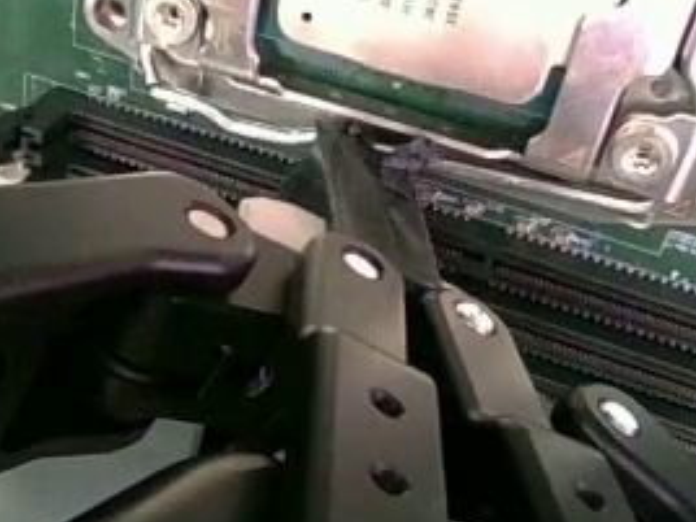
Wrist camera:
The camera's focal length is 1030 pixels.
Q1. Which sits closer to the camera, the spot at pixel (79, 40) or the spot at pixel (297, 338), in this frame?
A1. spot at pixel (297, 338)

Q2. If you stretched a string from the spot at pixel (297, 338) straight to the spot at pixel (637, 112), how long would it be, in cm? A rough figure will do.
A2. 6

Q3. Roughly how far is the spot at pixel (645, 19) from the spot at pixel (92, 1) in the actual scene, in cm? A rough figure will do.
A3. 8

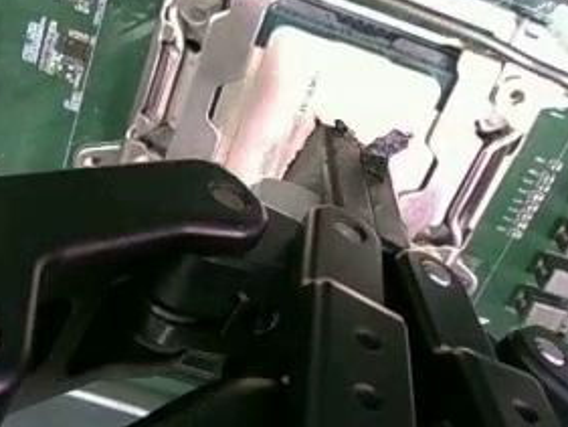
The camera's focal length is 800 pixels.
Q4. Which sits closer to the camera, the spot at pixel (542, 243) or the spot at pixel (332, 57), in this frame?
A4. spot at pixel (332, 57)

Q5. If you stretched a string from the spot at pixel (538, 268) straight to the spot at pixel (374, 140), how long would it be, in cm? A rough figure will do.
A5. 6

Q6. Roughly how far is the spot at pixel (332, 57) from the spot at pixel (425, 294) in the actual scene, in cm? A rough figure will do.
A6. 7

